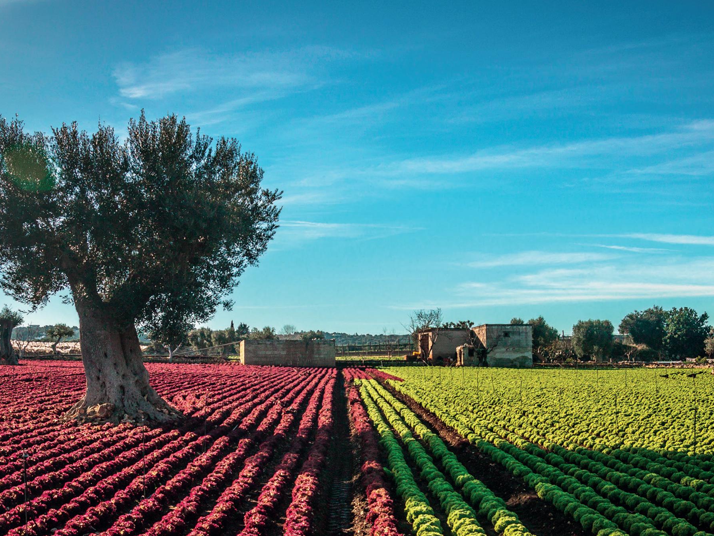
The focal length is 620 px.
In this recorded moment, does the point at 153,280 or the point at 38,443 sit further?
the point at 153,280

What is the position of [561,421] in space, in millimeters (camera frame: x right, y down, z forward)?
(8375, 6254, 24558)

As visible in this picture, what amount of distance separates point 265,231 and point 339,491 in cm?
1362

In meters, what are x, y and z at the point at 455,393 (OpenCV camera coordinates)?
(6.07, 7.71, 37.53)

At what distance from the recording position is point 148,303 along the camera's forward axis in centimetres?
2386

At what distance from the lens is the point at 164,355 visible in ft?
270

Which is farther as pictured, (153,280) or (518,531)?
(153,280)

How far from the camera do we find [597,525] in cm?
1129

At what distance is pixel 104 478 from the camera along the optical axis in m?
15.3

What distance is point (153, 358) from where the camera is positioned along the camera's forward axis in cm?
7570

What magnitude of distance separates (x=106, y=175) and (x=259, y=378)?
2676cm

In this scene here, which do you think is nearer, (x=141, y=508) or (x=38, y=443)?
(x=141, y=508)

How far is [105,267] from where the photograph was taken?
2326 centimetres

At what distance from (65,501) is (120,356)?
11553mm

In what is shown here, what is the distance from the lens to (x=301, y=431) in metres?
23.4

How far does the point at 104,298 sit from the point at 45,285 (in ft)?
8.08

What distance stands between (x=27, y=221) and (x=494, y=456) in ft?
59.9

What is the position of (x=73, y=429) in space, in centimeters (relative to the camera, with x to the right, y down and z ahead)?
(-956, 546, 2176)

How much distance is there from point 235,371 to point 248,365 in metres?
12.0

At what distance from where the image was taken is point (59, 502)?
13.3 m

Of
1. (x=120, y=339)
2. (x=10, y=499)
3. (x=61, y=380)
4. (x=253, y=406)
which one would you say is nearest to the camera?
(x=10, y=499)

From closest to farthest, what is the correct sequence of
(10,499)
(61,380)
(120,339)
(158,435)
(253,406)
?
(10,499)
(158,435)
(120,339)
(253,406)
(61,380)

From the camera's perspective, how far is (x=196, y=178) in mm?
24043
